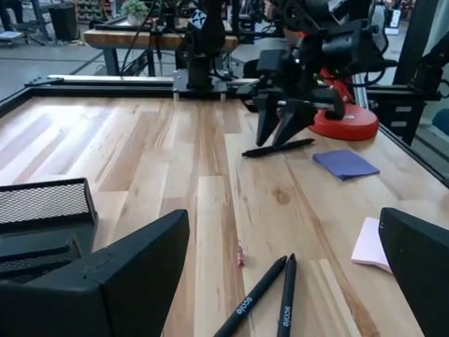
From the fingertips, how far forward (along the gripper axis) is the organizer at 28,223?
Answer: Approx. 18.6 centimetres.
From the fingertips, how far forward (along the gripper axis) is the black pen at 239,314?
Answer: Approx. 9.8 centimetres.
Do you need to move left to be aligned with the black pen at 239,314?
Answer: yes
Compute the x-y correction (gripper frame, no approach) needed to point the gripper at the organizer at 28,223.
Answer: Shift 26.2 centimetres to the left and 10.7 centimetres down.
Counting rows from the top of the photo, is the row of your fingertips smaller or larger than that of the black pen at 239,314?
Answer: The row number is smaller for the fingertips.
